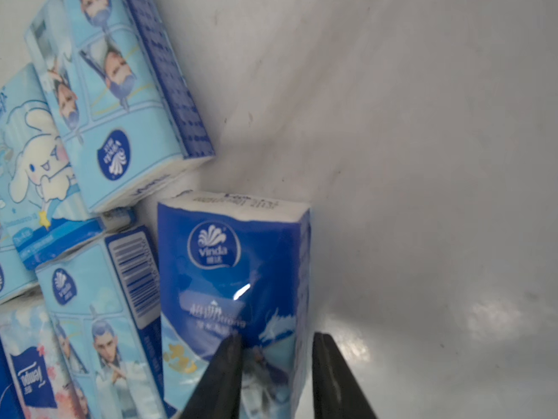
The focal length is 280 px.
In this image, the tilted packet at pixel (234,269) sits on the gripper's left.
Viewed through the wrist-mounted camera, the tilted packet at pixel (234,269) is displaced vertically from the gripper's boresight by 3cm up.
